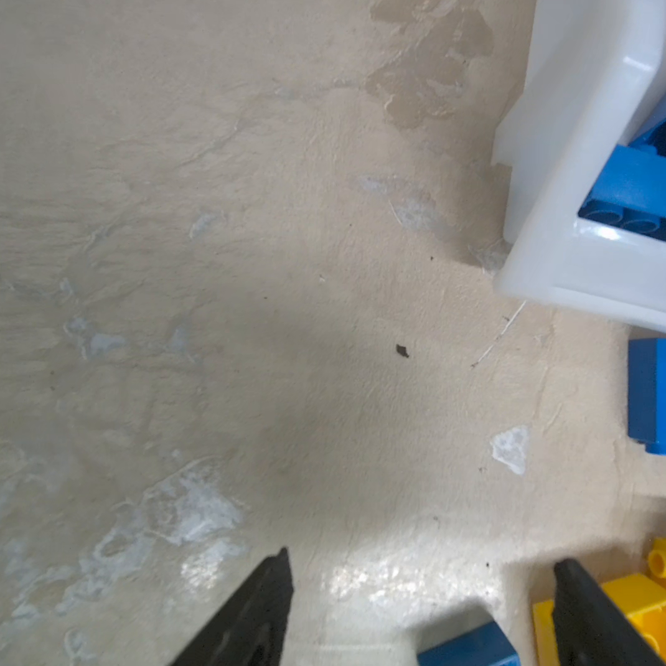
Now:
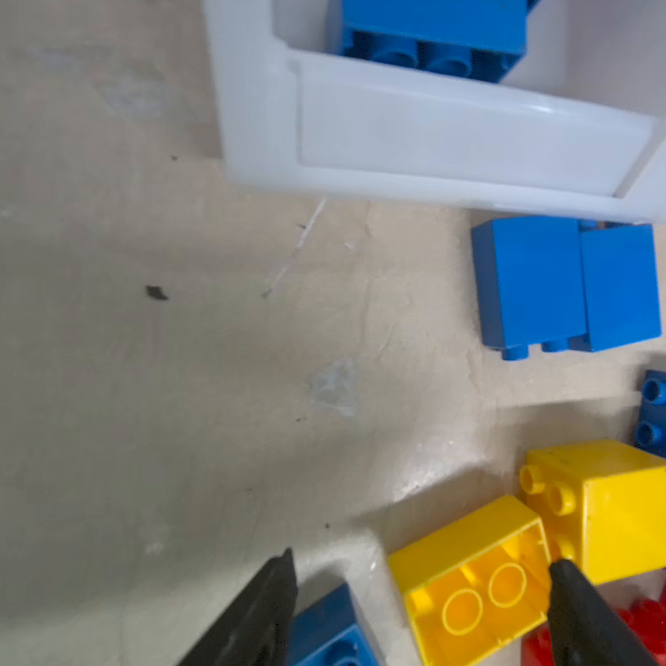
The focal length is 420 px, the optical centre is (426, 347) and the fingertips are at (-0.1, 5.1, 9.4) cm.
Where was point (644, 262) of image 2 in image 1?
out of view
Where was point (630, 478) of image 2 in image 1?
out of view
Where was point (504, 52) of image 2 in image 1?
out of view
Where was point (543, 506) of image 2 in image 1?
out of view
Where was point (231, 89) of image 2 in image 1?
[537, 238]
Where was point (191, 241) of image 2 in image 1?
[431, 318]
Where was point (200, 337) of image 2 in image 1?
[425, 389]
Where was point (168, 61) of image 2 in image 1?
[440, 193]
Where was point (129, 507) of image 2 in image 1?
[352, 513]
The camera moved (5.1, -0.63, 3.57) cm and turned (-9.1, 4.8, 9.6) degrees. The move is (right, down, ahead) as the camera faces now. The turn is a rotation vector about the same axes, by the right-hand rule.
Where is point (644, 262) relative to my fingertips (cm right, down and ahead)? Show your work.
In image 1: out of view, so can't triangulate
Depth ~ 15.0 cm
Right of the camera ~ 7.8 cm
Down from the camera ~ -2.8 cm
Offset = (right, down, depth) - fingertips = (7.8, -2.8, 15.0) - (-0.1, 5.1, 9.4) = (7.9, -7.9, 5.6) cm
Between the fingers? no
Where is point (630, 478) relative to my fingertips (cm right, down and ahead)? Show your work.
In image 1: out of view, so can't triangulate
Depth ~ 13.3 cm
Right of the camera ~ 6.5 cm
Down from the camera ~ 3.9 cm
Offset = (right, down, depth) - fingertips = (6.5, 3.9, 13.3) - (-0.1, 5.1, 9.4) = (6.6, -1.2, 3.9) cm
Between the fingers? no
